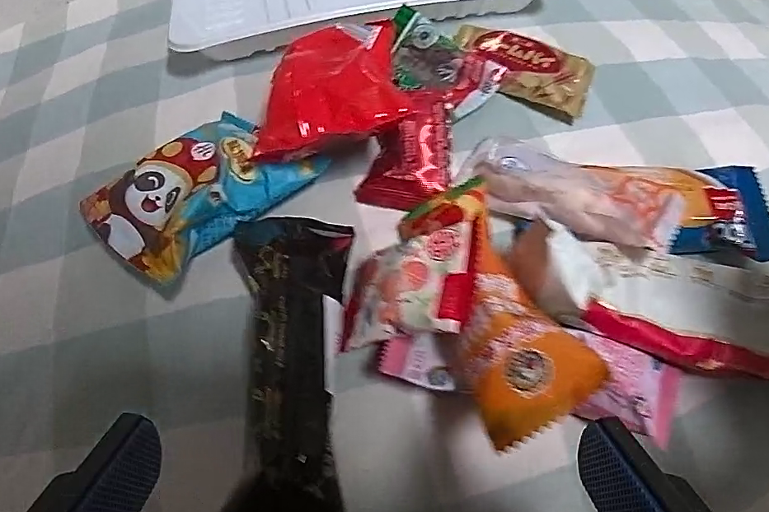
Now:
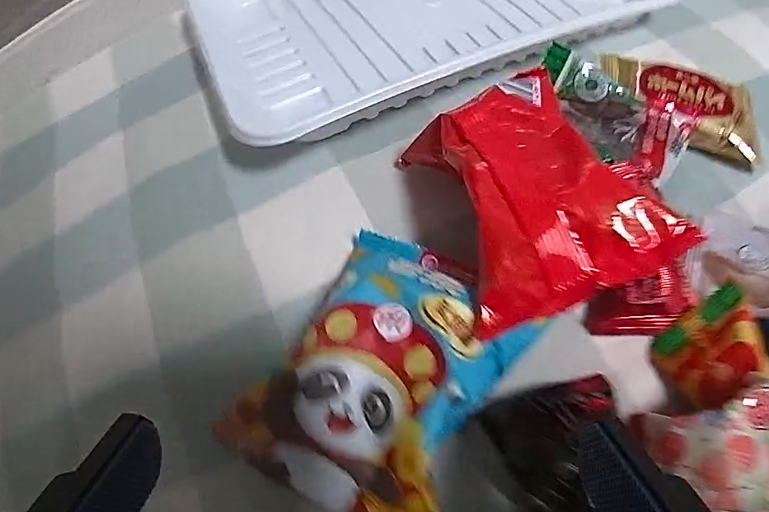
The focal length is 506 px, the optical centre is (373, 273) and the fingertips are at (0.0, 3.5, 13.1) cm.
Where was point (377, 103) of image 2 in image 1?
[268, 33]
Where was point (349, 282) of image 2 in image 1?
[193, 132]
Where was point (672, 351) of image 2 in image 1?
[414, 219]
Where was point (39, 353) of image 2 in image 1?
[4, 176]
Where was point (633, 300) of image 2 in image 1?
[389, 175]
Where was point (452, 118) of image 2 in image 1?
[297, 40]
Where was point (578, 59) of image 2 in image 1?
[421, 18]
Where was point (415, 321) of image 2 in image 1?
[216, 151]
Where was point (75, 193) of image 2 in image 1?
[63, 78]
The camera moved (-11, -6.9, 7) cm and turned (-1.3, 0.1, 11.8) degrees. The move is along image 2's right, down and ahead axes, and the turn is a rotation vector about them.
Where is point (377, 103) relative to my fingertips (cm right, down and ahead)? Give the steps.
Match in image 1: (268, 33)
Lens distortion: too large to triangulate
Depth by eye: about 25.0 cm
Right of the camera: about 0.2 cm
Down from the camera: about -8.7 cm
From the fingertips = (right, down, depth) - fingertips = (0.2, -8.7, 25.0) - (0.0, 3.5, 13.1) = (0.2, -12.2, 11.9) cm
Between the fingers? no
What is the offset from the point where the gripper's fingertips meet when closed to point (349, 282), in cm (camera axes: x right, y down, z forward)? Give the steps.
Match in image 1: (193, 132)
Lens distortion: too large to triangulate
Depth by eye: about 20.0 cm
Right of the camera = (x - centre x) * depth / focal length = (349 - 373) * 20.0 / 506 = -0.9 cm
Down from the camera = (y - centre y) * depth / focal length = (282 - 273) * 20.0 / 506 = 0.4 cm
From the fingertips = (right, down, depth) - fingertips = (-0.9, 0.4, 20.0) - (0.0, 3.5, 13.1) = (-0.9, -3.1, 6.9) cm
Between the fingers? no
